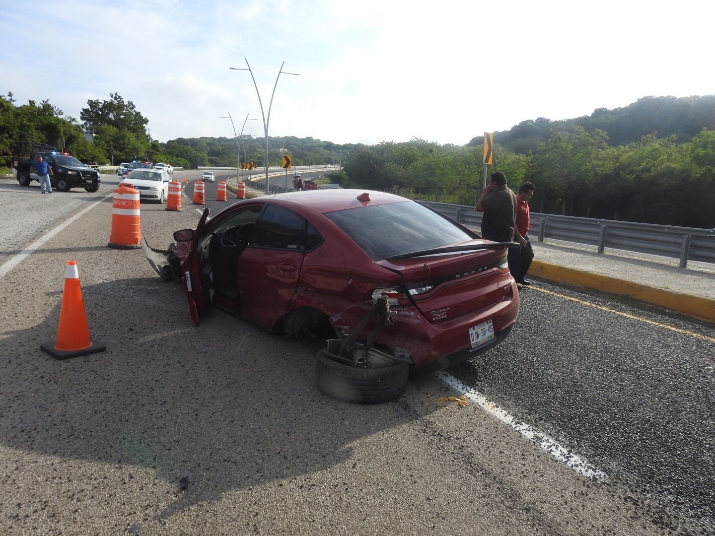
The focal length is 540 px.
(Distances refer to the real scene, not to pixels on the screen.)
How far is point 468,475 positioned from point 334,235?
202 centimetres

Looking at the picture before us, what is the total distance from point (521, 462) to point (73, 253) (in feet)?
29.0

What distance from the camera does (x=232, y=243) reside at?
5.54m

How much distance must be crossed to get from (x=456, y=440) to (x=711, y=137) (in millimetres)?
52179

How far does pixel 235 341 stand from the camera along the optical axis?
5125mm

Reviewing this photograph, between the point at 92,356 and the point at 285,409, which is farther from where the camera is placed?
the point at 92,356

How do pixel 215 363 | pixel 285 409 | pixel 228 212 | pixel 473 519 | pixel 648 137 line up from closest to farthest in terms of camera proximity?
pixel 473 519 → pixel 285 409 → pixel 215 363 → pixel 228 212 → pixel 648 137

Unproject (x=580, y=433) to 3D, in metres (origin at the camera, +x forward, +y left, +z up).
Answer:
(3.46, -1.43, -1.06)

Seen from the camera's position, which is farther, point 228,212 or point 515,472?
point 228,212

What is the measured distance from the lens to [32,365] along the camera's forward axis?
4.35 meters

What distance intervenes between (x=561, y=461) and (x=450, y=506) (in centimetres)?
84

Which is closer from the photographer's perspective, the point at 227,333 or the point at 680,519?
the point at 680,519

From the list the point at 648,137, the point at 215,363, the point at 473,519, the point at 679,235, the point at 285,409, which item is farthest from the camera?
the point at 648,137

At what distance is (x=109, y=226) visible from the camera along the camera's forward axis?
13.8 meters

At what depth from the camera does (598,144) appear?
56562 millimetres

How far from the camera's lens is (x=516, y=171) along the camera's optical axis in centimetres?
5875

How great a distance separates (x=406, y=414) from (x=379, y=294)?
0.85 metres

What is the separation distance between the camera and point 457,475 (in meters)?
2.98

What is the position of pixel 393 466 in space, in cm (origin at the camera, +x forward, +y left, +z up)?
(305, -20, -112)

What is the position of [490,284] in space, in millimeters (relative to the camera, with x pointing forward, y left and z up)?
(4254, -1053, -131)

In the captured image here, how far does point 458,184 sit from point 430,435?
212ft

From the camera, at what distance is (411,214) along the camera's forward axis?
4.86 m

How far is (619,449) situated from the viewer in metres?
3.26
